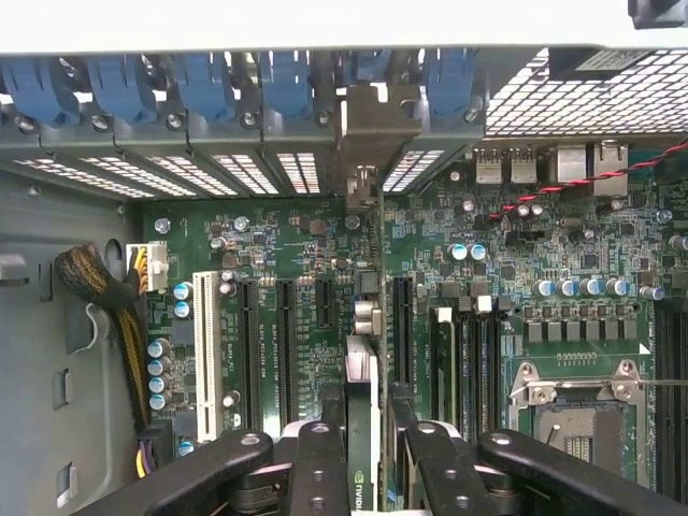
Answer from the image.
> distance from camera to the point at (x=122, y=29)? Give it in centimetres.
Looks like 7.4 cm.
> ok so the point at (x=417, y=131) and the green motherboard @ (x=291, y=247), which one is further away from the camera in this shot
The green motherboard @ (x=291, y=247) is further.
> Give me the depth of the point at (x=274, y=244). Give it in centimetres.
I'd estimate 22.5 cm.
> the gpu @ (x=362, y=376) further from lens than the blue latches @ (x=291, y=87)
yes
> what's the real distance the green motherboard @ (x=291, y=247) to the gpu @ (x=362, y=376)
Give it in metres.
About 0.105 m apart.
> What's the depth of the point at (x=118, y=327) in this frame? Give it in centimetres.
The camera is 20.3 cm from the point at (x=118, y=327).
